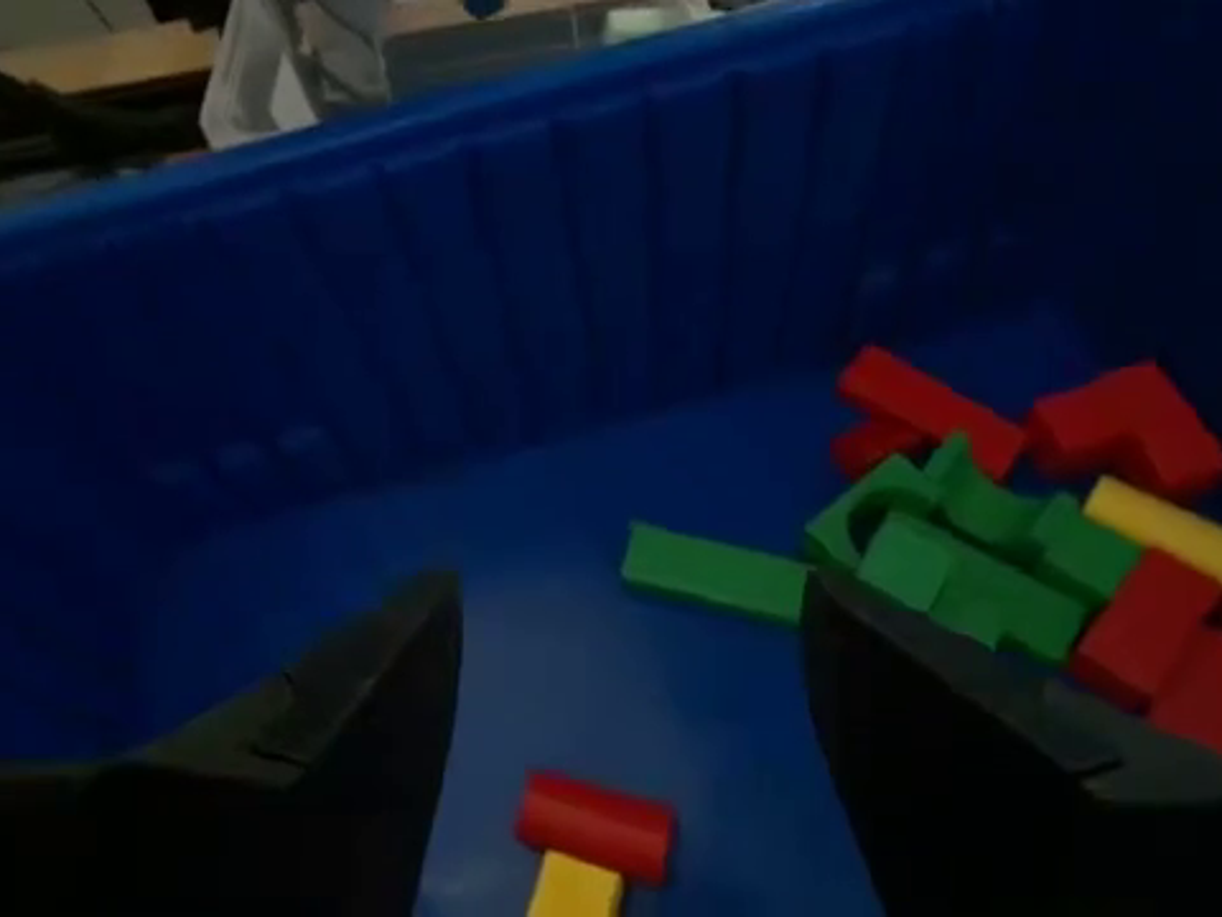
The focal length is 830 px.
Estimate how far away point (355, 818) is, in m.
0.07
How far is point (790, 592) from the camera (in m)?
0.37
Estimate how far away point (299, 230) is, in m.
0.30
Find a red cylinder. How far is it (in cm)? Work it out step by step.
Position in the image: (596, 824)
Edge pixels: (522, 806), (667, 847)
Size in pixels = √((667 − 522)² + (847 − 806)²) = 151 px
Actual size ≈ 5.7 cm
Depth = focal length × actual size ÷ size in pixels = 830 × 5.7 ÷ 151 = 31.3 cm
